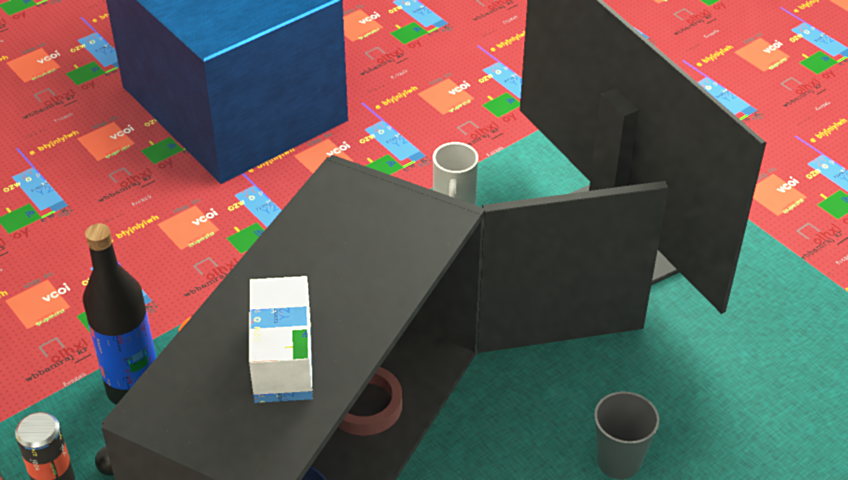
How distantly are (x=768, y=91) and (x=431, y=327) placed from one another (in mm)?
1811

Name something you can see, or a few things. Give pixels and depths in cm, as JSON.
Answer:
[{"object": "cup", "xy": [624, 425], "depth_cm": 180.6}, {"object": "box", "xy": [280, 340], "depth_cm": 149.6}]

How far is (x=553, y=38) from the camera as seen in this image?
2.02 m

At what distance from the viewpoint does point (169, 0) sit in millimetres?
3093

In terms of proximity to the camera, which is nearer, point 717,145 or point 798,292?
point 717,145

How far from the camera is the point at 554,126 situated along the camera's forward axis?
2.12 meters

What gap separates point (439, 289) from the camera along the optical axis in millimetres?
1874

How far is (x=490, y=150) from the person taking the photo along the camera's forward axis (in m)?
3.29

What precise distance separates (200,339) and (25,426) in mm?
272

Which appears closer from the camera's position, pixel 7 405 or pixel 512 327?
pixel 512 327

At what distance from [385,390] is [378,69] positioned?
1755mm

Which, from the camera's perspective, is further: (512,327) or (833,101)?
(833,101)

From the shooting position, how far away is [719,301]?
1885mm

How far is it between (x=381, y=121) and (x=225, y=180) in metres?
0.42

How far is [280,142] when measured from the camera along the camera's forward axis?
10.660 feet

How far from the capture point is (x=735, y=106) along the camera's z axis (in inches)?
134.38

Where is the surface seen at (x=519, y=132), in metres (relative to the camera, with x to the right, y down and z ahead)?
(0.232, -0.262, 3.341)

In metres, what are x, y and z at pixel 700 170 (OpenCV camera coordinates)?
(0.364, -0.092, 1.809)
